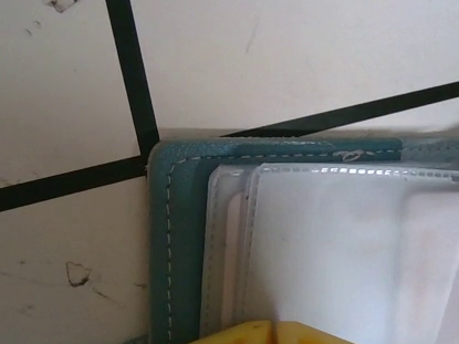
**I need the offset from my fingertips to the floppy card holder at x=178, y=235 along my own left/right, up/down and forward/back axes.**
In the tool frame, the floppy card holder at x=178, y=235 is offset from the fingertips by 1.8cm left, 2.6cm up and 0.2cm forward.

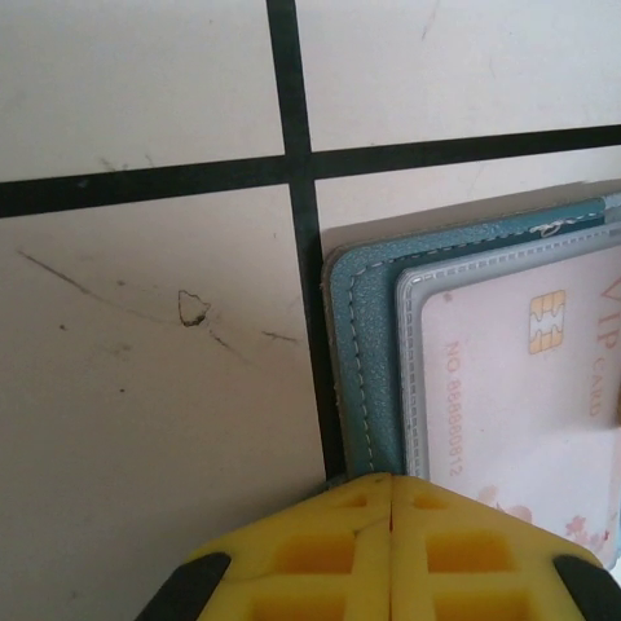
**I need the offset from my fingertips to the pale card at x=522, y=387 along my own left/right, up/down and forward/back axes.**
In the tool frame, the pale card at x=522, y=387 is offset from the fingertips by 2.5cm right, 1.7cm up and 1.2cm forward.

